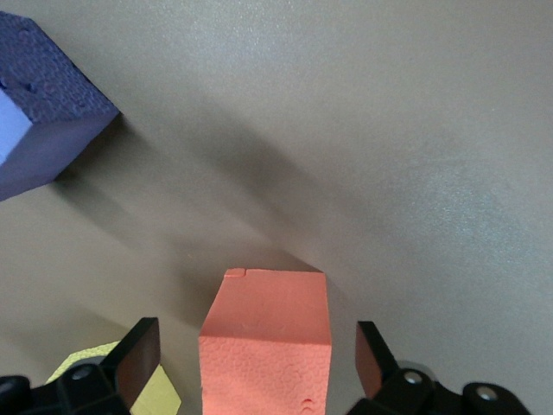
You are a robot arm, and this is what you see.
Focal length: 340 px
Which side of centre, left or right, is the only one the dark purple block at pixel (44, 129) is absent from? Format: JSON -> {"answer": "right"}
In a mirrored copy of this image, which would be further right, the dark purple block at pixel (44, 129) or the loose orange block at pixel (265, 341)? Format: JSON -> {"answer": "the dark purple block"}
Using the usual image convention with the origin at the top-left corner, which has a greater row index: the dark purple block at pixel (44, 129) or the loose orange block at pixel (265, 341)? Format: JSON -> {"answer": "the loose orange block"}
Sorting by position in the frame with the highest in the image listed first, which of the dark purple block at pixel (44, 129) or the loose orange block at pixel (265, 341) comes first? Format: JSON -> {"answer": "the dark purple block"}
